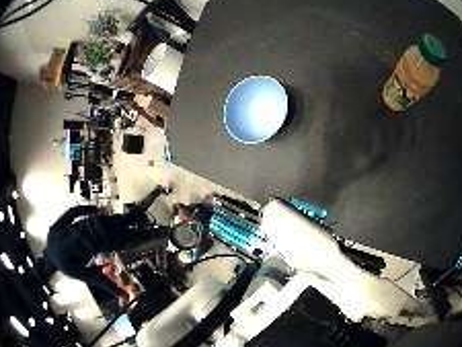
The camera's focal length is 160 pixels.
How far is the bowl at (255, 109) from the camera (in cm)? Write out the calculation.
Physical size ≈ 16.6 cm
Edge pixels: (222, 110), (288, 110)
Apparent size = 288 - 222 = 66 px
Depth = focal length · physical size / apparent size = 160 · 16.6 / 66 = 40.2 cm
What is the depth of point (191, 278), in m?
1.87
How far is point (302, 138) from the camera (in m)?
0.37
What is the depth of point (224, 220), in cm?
57.6
